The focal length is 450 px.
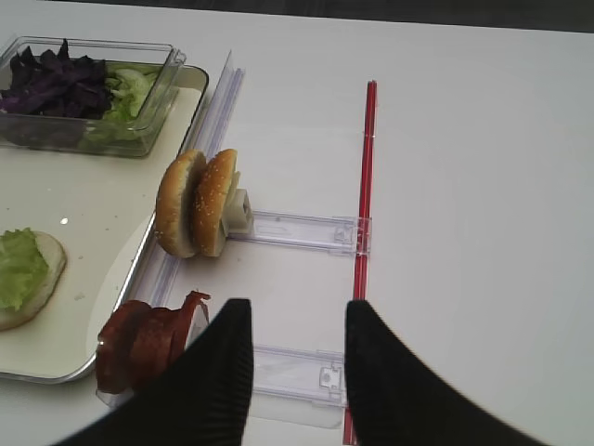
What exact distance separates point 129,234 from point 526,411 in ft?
1.138

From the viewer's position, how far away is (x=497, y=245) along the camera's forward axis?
0.402 meters

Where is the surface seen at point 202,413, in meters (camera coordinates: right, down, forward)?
(-0.015, 0.031, 0.069)

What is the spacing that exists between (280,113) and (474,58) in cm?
26.2

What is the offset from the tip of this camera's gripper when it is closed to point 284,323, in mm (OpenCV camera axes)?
(-12, 58, 240)

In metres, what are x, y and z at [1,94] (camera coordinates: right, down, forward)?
(-0.334, -0.129, 0.512)

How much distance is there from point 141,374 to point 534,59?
564mm

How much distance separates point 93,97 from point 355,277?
0.347 metres

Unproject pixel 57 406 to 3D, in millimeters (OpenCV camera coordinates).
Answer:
(-171, 139, 323)

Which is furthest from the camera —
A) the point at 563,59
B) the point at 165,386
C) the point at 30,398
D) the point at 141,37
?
the point at 141,37

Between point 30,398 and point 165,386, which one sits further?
point 30,398

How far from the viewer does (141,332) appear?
300mm

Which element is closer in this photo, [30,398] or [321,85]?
[30,398]

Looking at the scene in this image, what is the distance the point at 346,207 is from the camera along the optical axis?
1.412ft

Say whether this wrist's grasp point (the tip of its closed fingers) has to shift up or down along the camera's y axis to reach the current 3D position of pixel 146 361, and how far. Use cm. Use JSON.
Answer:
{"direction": "down", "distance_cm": 6.4}

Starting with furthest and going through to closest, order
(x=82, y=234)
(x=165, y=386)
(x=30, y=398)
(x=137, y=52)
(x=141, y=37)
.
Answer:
1. (x=141, y=37)
2. (x=137, y=52)
3. (x=82, y=234)
4. (x=30, y=398)
5. (x=165, y=386)

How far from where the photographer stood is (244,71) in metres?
0.564

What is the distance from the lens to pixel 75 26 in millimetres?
630

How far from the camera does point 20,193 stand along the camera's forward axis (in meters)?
0.444

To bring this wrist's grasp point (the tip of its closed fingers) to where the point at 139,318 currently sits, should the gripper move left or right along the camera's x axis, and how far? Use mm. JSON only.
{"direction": "left", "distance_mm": 108}

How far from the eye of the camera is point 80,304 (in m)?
0.371

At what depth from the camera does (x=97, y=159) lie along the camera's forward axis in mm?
472

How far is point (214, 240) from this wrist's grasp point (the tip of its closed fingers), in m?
0.239

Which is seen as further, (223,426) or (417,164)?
(417,164)

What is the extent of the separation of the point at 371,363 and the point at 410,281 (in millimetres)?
308

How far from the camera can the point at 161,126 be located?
49.6cm

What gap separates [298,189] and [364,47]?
0.255m
